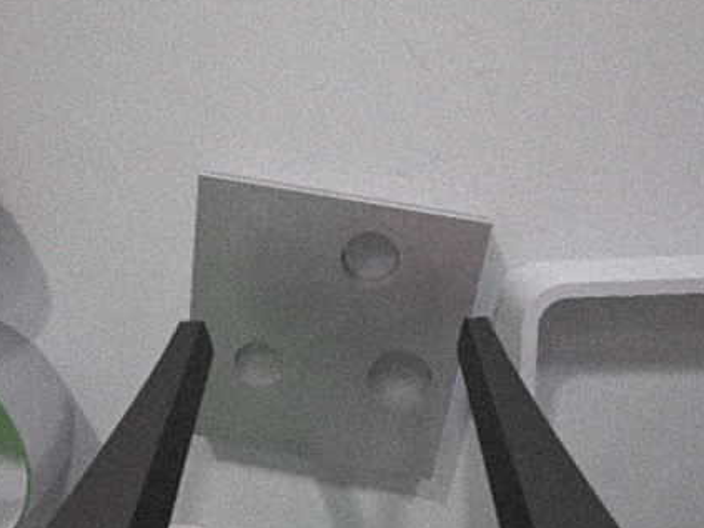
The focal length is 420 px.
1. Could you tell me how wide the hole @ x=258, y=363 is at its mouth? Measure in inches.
Approximately 0.7 inches
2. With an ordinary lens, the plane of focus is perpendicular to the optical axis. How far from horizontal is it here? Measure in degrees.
Approximately 16°
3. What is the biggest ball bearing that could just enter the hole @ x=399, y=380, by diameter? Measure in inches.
Approximately 1.0 inches
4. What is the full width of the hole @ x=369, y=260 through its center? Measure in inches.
Approximately 0.8 inches
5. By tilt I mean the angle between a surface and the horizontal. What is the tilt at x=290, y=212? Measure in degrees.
Approximately 0°
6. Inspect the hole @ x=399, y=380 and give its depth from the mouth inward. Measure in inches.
Approximately 0.3 inches
